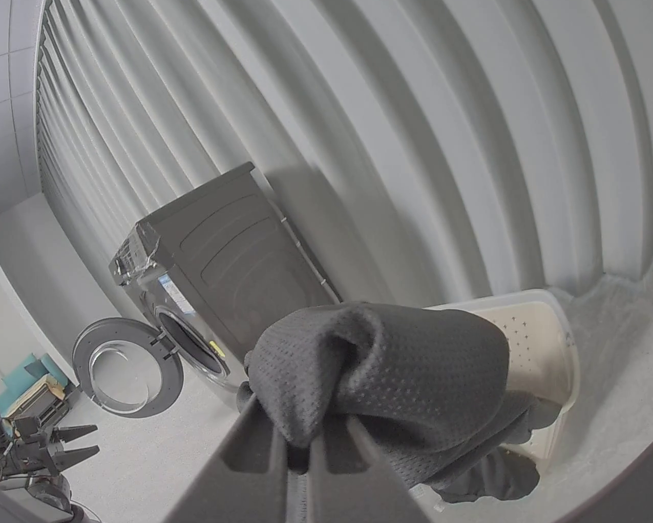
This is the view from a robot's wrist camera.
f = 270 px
[request] What's the distance from my viewpoint to the spot at pixel (196, 416)? No need to be exact.
[reply] 119 centimeters
[request] depth of the spot at pixel (367, 101)
No need to be exact.
[reply] 65 centimeters
[request] If I drew a straight line from the spot at pixel (196, 416) to the spot at pixel (367, 101), how long would it be? No need to be exact.
[reply] 157 centimeters
[request] Tell me the distance between the camera and the spot at pixel (171, 37). No need to be exact.
[reply] 74 centimeters
[request] How much is the distance from the spot at pixel (211, 19) to the spot at pixel (97, 30)? No need to be exact.
[reply] 95 centimeters
[request] Pick the nearer of the spot at pixel (165, 212) and the spot at pixel (211, 19).
[reply] the spot at pixel (165, 212)
[request] What is the distance between the camera and the spot at pixel (97, 30)? No need to be exact.
[reply] 80 centimeters
